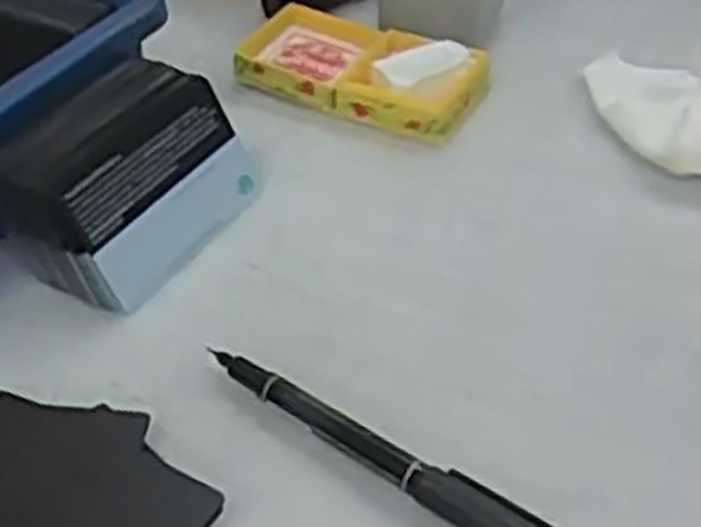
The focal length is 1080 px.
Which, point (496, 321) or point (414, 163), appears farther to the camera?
point (414, 163)

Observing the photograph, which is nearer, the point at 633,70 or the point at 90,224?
the point at 90,224

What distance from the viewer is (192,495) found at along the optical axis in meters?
0.32

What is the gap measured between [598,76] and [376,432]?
0.23 meters

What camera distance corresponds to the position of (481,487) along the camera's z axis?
32.3cm

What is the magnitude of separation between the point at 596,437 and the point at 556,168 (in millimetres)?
133

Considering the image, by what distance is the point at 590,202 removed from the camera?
42.7cm

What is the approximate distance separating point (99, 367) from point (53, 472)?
0.05m

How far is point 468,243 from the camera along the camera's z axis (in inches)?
16.30

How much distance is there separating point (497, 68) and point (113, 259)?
21.2 cm

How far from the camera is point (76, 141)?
388 mm

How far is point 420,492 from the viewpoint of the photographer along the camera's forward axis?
32.4cm

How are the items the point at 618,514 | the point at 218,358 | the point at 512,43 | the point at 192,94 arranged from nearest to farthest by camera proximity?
the point at 618,514 → the point at 218,358 → the point at 192,94 → the point at 512,43

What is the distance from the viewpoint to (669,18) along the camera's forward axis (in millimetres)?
531

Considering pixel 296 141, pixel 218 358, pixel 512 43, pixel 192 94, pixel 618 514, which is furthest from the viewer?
pixel 512 43

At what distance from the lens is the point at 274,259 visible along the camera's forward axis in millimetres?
412

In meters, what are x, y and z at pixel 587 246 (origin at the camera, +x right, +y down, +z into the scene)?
(0.090, -0.007, 0.408)

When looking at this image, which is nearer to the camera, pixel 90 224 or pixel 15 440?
pixel 15 440

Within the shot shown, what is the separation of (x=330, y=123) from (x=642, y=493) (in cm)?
22.0

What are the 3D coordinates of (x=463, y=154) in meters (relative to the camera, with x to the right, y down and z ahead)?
(0.047, -0.046, 0.449)

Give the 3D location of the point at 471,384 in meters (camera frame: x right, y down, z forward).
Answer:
(0.040, 0.040, 0.362)

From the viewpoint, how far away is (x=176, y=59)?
518 millimetres

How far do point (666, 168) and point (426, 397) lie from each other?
155 millimetres
